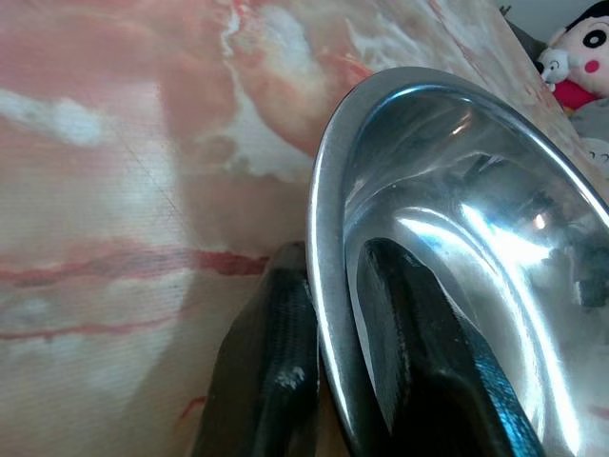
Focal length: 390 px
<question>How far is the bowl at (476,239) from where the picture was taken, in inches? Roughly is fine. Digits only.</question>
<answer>7</answer>
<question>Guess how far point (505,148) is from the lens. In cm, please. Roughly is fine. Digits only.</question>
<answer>16</answer>
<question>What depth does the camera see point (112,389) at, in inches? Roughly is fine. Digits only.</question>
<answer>3</answer>
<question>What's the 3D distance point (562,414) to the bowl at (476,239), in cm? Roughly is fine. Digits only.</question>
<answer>8</answer>
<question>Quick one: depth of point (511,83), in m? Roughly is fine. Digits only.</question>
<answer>0.36</answer>
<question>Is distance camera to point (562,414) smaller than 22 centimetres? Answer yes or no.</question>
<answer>Yes.</answer>
